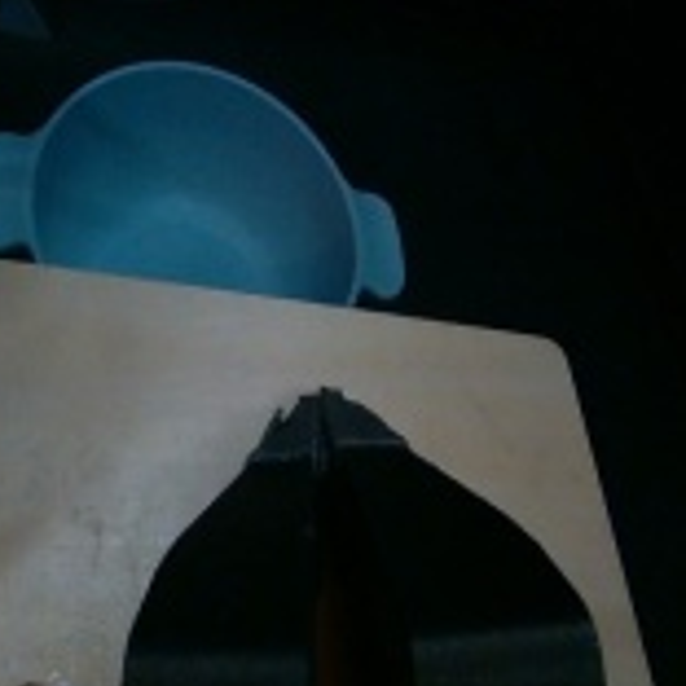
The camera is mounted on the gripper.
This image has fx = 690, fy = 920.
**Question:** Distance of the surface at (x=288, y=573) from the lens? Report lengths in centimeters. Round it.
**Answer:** about 8 cm

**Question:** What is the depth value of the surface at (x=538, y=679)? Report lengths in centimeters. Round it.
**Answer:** about 7 cm

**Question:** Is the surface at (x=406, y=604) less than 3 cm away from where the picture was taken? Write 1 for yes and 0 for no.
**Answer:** 0

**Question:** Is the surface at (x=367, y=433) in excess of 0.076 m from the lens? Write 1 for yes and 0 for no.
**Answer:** 1

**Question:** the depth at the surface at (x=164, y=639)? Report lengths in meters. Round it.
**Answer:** about 0.07 m

